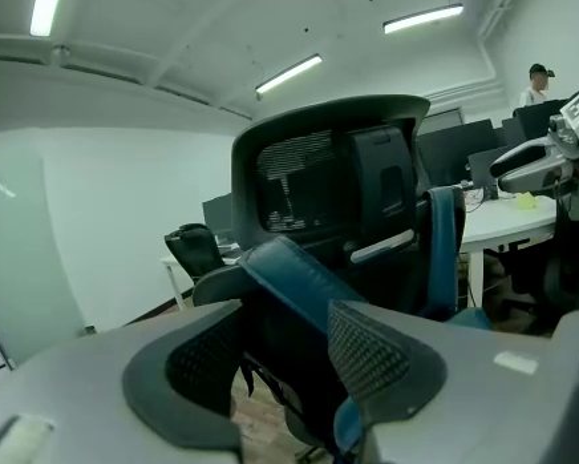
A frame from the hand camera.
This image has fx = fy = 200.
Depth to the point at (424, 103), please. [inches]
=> 7.8
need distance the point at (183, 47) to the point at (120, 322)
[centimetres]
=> 344.8
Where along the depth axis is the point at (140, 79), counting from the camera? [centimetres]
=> 206.0
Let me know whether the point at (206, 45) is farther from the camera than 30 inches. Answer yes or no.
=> yes
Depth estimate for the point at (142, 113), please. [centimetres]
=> 214.5
